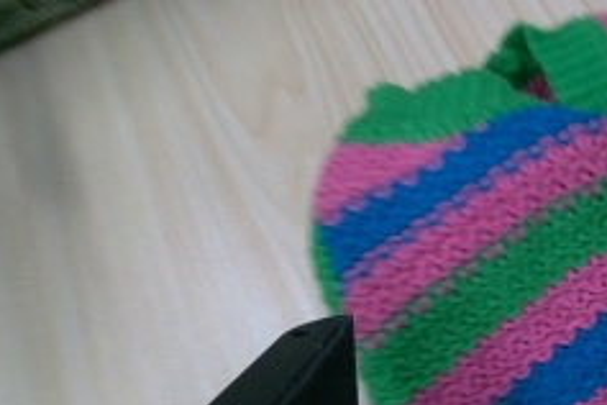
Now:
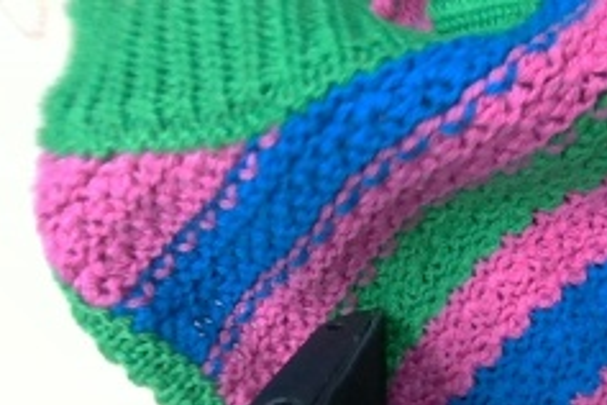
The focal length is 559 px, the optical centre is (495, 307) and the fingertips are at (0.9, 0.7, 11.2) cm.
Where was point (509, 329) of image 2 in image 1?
[581, 322]
